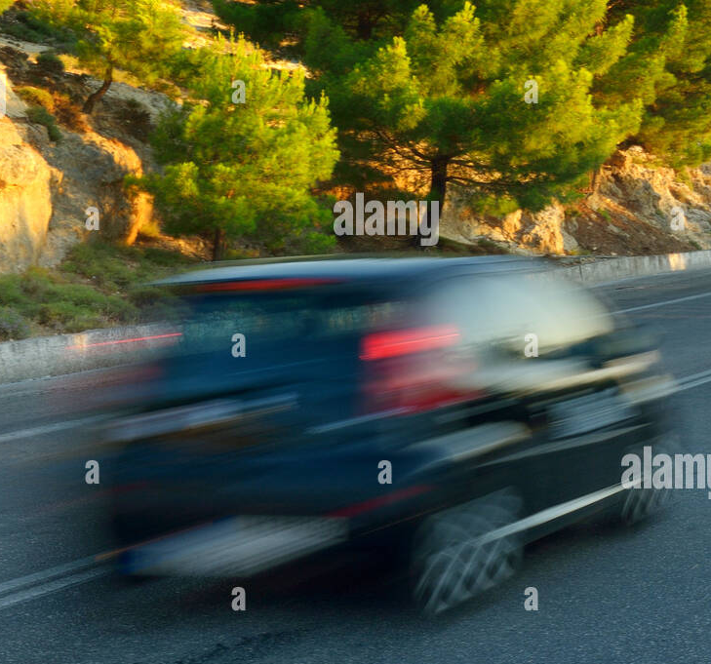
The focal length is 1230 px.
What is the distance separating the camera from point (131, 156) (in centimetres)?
2456

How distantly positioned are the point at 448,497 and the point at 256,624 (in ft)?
3.16

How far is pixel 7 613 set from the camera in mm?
5490

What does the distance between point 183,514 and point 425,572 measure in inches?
41.2

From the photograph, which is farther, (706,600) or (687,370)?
(687,370)

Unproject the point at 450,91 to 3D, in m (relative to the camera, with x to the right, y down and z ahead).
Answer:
(2.03, -5.17, 26.21)

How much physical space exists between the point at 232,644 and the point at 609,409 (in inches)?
98.8

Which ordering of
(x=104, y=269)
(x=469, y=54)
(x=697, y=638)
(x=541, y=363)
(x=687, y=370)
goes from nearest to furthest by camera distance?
(x=697, y=638), (x=541, y=363), (x=687, y=370), (x=104, y=269), (x=469, y=54)

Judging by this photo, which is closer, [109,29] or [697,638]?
[697,638]

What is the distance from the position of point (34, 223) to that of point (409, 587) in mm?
16395

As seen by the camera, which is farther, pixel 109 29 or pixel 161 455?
pixel 109 29

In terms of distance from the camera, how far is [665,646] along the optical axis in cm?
485

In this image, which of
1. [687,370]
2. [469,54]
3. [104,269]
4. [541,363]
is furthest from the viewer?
[469,54]

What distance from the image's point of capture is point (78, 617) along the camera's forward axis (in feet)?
17.7

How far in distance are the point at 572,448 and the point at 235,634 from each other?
194 cm

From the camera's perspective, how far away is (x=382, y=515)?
502cm

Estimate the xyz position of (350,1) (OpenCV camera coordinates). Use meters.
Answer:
(-0.11, -7.39, 27.26)

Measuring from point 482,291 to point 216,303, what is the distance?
1.28 meters

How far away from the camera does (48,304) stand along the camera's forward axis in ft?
57.3

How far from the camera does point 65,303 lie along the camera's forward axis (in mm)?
17722

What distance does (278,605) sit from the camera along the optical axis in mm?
5502

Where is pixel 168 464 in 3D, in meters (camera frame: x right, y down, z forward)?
(-0.80, 0.56, 5.33)

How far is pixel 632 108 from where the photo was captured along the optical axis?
30.7 meters
